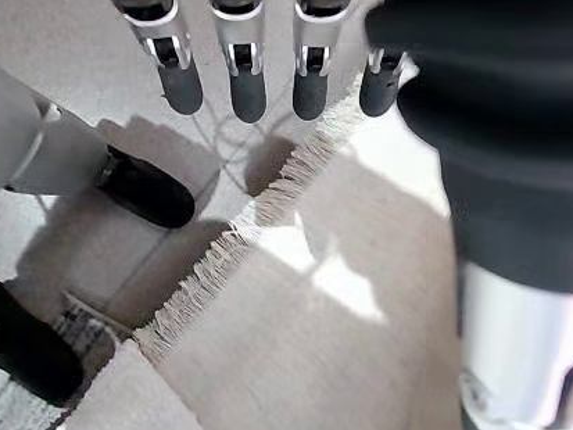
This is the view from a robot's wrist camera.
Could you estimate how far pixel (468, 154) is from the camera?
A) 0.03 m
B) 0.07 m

B

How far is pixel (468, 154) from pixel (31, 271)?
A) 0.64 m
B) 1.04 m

A

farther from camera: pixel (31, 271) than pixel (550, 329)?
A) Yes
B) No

A

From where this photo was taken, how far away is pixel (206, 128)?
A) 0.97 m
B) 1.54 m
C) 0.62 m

C

